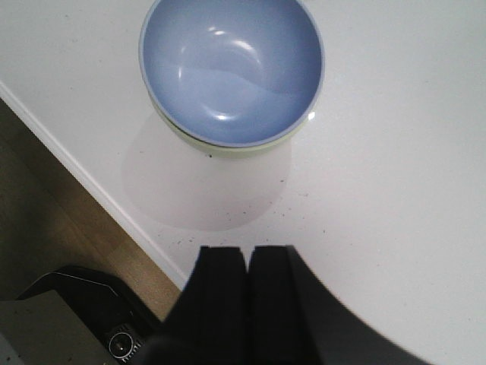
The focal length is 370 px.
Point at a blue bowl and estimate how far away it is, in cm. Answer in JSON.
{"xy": [231, 68], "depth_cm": 32.9}
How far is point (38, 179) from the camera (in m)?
1.043
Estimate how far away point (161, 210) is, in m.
0.304
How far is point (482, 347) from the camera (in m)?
0.278
